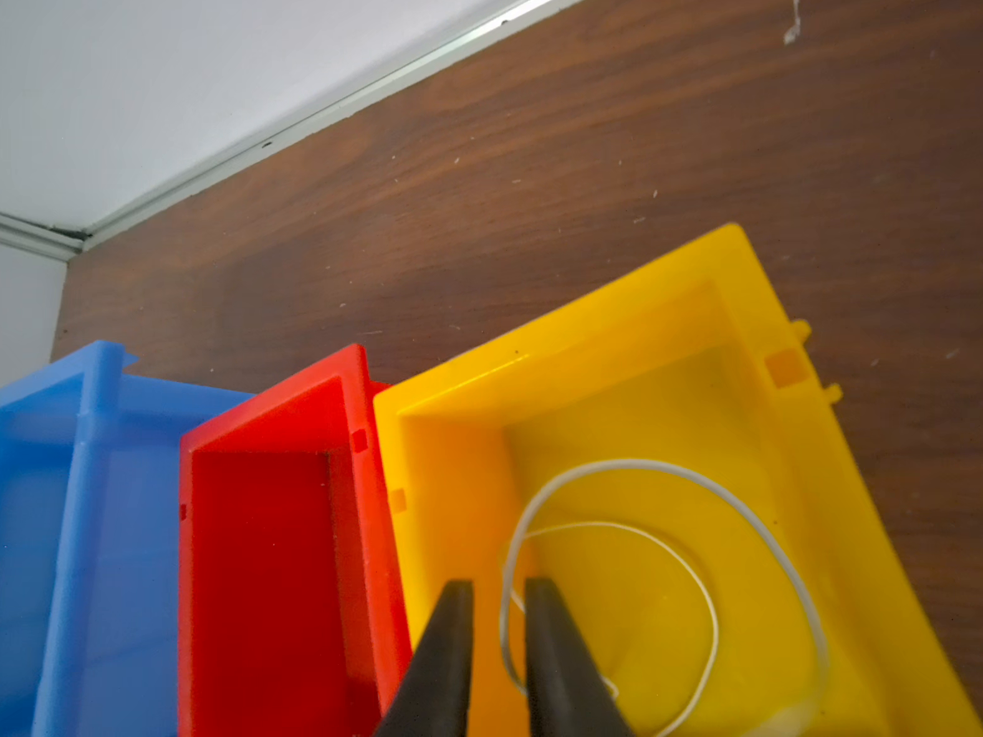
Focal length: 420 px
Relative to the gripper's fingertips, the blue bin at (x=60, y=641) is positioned 16.1 centimeters left, 7.1 centimeters down and 3.4 centimeters forward.
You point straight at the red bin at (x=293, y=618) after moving 9.6 centimeters left and 11.6 centimeters down.
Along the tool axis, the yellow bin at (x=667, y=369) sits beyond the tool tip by 9.1 centimeters.
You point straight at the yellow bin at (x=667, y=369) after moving 7.5 centimeters right and 1.0 centimeters up.
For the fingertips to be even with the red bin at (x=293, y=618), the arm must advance 7.4 centimeters.
